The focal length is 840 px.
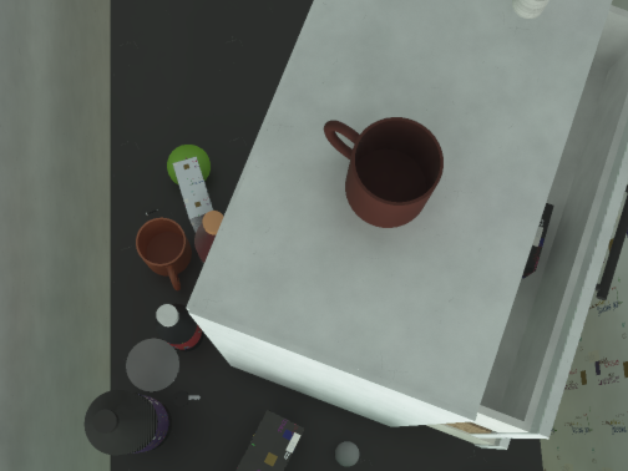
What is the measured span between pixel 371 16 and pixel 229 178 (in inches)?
25.80

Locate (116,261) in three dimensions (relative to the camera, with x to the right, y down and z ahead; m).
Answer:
(-0.335, 0.043, 1.428)

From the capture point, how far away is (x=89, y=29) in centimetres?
195.8

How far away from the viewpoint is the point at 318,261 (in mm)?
798

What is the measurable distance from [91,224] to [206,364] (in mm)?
634

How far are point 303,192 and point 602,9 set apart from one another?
1.207 feet

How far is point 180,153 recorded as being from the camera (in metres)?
1.407

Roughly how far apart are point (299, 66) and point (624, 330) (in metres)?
0.908

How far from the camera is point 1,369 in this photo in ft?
4.067

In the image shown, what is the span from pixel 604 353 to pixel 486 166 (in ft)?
2.884

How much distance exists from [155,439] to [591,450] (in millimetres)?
899

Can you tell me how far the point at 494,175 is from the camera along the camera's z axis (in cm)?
82.3

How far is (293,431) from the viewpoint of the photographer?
1173 mm

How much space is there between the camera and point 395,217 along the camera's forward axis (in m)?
0.768

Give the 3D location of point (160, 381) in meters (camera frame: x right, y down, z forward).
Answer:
(-0.254, 0.241, 1.379)

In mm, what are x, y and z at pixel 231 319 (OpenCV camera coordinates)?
(-77, 79, 782)

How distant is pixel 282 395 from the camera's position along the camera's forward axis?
138.5 cm

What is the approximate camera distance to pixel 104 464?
6.218 ft
